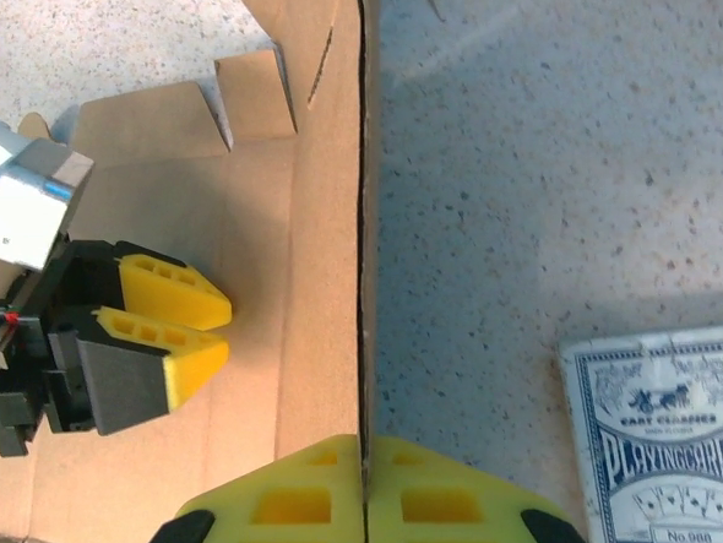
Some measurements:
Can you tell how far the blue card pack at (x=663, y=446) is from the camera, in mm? 174 millimetres
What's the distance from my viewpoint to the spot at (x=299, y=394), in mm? 247 millimetres
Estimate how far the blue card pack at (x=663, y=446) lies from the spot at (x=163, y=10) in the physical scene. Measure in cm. 38.7 centimetres
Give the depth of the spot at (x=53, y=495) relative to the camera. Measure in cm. 32.5 centimetres
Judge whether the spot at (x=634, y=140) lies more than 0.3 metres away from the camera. Nope
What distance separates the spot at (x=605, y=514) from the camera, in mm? 179 millimetres
